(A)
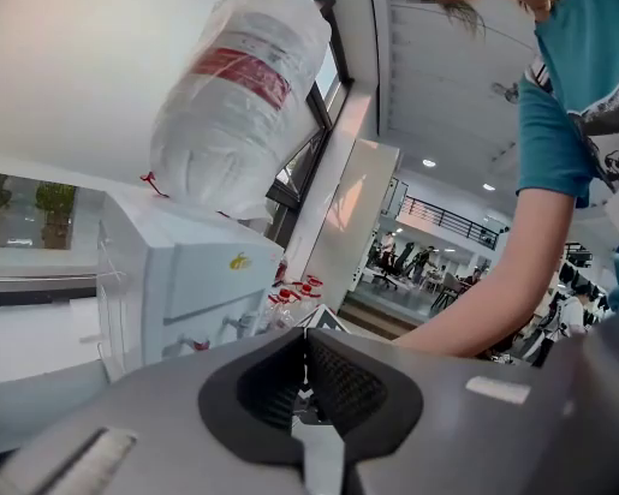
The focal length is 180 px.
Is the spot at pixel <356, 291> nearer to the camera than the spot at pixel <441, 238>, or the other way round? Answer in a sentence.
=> Comparing the spot at pixel <441, 238> with the spot at pixel <356, 291>, the nearer to the camera is the spot at pixel <356, 291>.
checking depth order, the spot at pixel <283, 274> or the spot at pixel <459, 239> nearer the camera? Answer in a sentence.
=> Weighing the spot at pixel <283, 274> against the spot at pixel <459, 239> for camera distance, the nearer is the spot at pixel <283, 274>.
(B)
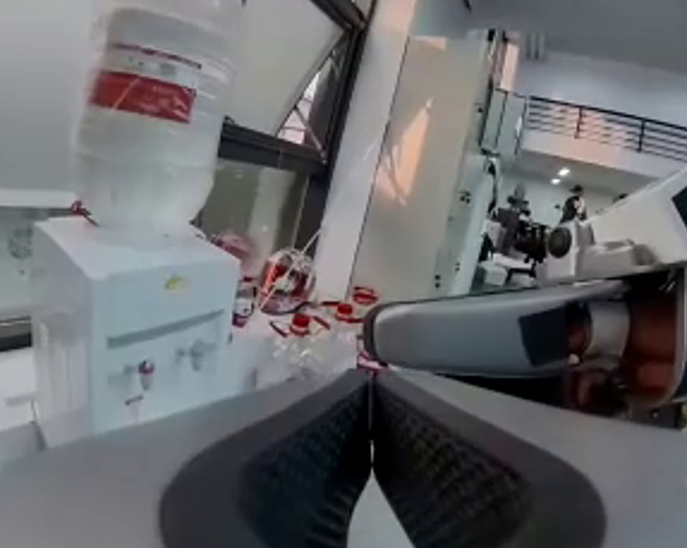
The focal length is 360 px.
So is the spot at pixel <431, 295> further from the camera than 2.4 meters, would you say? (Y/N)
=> N.
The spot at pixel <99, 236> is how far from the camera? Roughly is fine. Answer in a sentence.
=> The distance from the camera to the spot at pixel <99, 236> comes out to 0.5 meters.
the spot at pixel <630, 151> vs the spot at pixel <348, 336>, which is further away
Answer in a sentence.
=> Given the spot at pixel <630, 151> and the spot at pixel <348, 336>, the farther one from the lens is the spot at pixel <630, 151>.
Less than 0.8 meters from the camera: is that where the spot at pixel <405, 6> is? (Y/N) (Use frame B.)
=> N.
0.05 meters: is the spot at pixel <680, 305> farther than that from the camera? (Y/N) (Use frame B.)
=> Y.
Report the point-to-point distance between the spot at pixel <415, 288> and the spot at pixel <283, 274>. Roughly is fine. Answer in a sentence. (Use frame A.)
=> The distance from the spot at pixel <415, 288> to the spot at pixel <283, 274> is 3.8 meters.
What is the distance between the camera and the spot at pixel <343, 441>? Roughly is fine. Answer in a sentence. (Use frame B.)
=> The image puts the spot at pixel <343, 441> at a depth of 0.1 meters.
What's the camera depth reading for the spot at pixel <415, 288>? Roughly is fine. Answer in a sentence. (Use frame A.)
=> The estimated depth of the spot at pixel <415, 288> from the camera is 3.9 meters.
